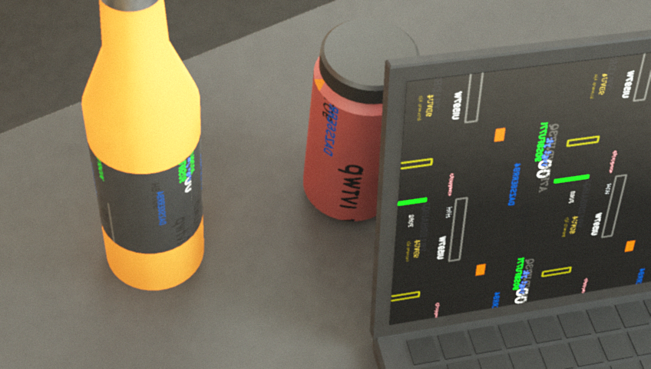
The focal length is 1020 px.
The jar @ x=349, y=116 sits 57.8 cm from the camera.
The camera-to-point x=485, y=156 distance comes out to 53.5 cm.
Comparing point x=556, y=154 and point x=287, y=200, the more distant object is point x=287, y=200.
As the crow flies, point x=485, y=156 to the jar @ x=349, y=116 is 8.5 cm.
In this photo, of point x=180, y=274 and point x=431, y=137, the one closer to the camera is point x=431, y=137.
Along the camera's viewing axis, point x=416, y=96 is 50.1 cm out.
